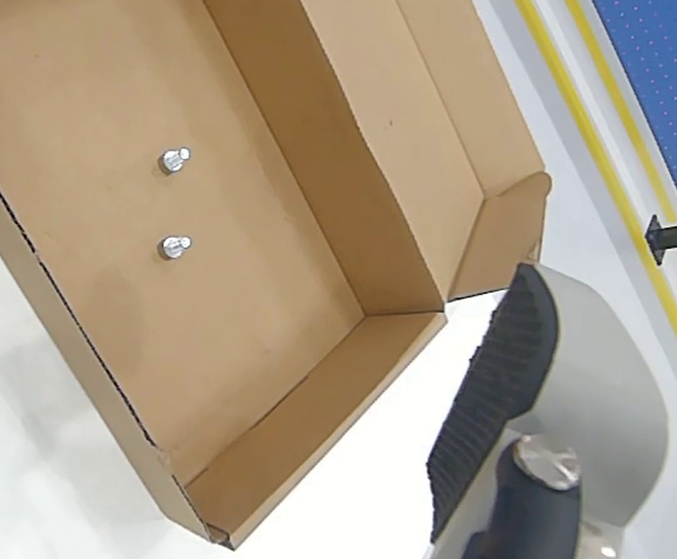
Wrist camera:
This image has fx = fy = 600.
range to point (316, 418) (millimeters) = 354
point (352, 348) range from camera (millimeters) = 420
point (673, 198) to point (325, 384) dist (millimeters) = 2190
point (673, 198) observed depth (millimeters) = 2225
depth at point (325, 384) (millimeters) = 387
camera-to-point (627, 288) distance (millimeters) = 2174
nearer to lens (point (633, 30) / point (489, 189)) = point (489, 189)
point-to-point distance point (627, 288)–point (633, 30) (millimeters) = 827
